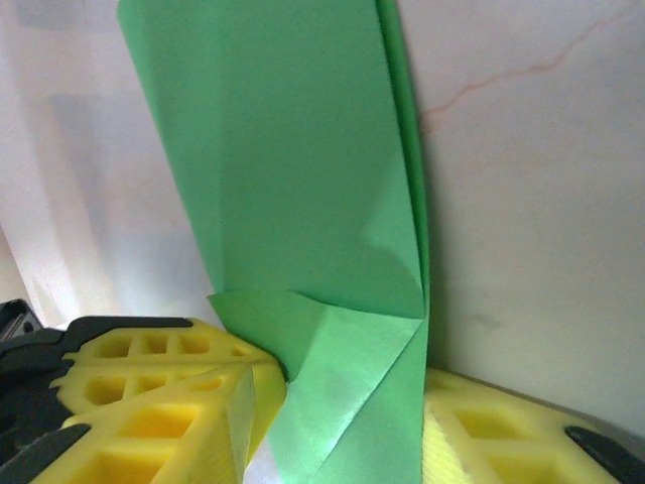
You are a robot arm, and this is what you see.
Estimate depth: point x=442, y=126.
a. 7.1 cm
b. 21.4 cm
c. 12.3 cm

a.

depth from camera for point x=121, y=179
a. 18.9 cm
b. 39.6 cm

a.

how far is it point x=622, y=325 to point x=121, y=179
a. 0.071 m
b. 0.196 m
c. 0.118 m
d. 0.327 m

b.

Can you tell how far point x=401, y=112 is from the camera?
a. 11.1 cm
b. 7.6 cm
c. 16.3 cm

b.

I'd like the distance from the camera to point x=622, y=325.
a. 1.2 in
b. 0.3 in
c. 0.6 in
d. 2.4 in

d.

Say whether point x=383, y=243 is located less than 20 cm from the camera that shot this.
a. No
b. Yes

b.

